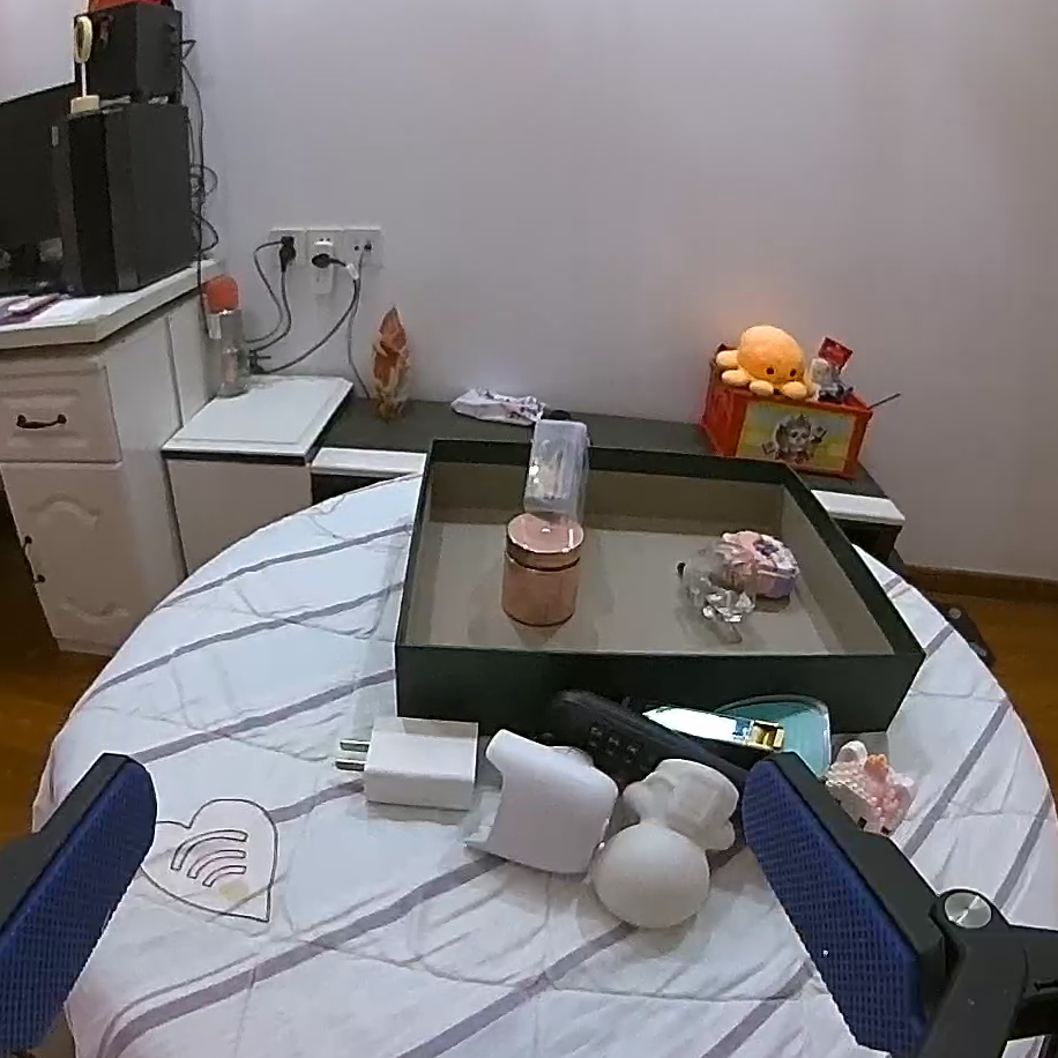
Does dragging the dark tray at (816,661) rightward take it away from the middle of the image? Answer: yes
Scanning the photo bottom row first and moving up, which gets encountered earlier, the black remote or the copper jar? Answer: the black remote
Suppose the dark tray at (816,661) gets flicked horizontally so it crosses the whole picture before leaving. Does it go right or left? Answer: left
